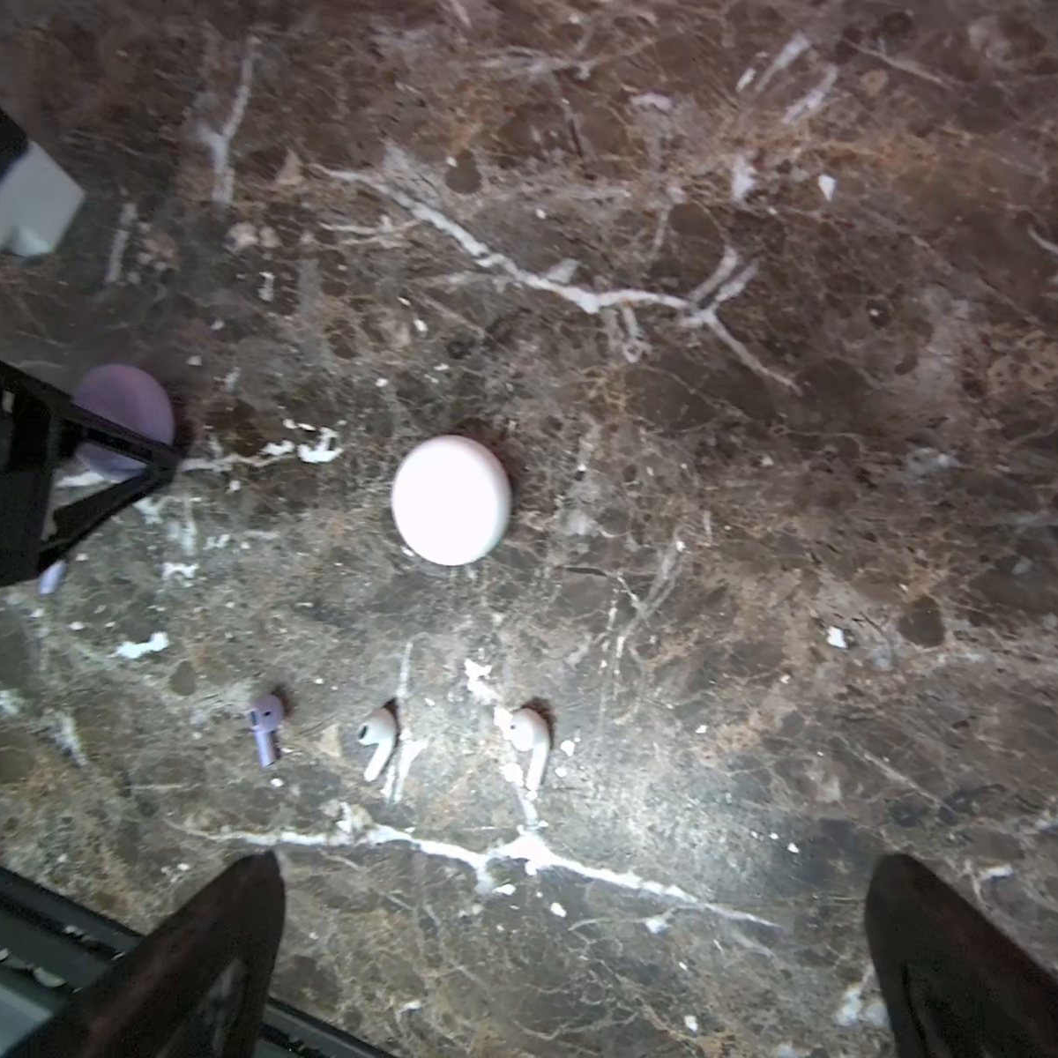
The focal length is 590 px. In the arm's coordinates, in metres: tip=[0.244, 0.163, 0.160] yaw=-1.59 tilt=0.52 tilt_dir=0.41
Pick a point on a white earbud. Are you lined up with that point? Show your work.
White earbud: at (379, 729)
Going straight down, the gripper lands at: (657, 678)
Gap right in the picture: about -0.124 m
Gap up in the picture: about -0.028 m
Picture right, in the arm's axes = (cos(yaw), sin(yaw)) = (cos(-1.59), sin(-1.59)) = (-0.019, -1.000)
Picture up, in the arm's axes = (-sin(yaw), cos(yaw)) = (1.000, -0.019)
Move = gap right * picture right + gap up * picture up = -0.124 * (-0.019, -1.000) + (-0.028) * (1.000, -0.019) = (-0.026, 0.125) m
Goal = tip + move = (0.244, 0.163) + (-0.026, 0.125) = (0.218, 0.288) m
Distance to move = sqrt((-0.026)^2 + 0.125^2) = 0.128 m
Lined up (within 0.02 m)? 0.128 >= 0.02, so no
